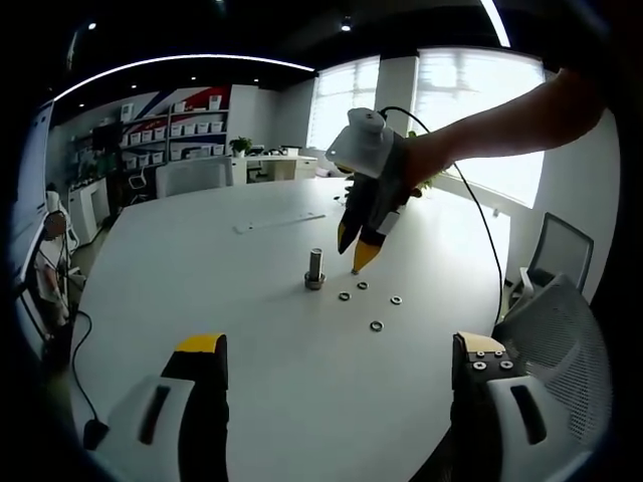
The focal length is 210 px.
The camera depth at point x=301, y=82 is 388.2 centimetres.
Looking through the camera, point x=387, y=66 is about 229.3 centimetres away.
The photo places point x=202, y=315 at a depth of 25.9 centimetres.
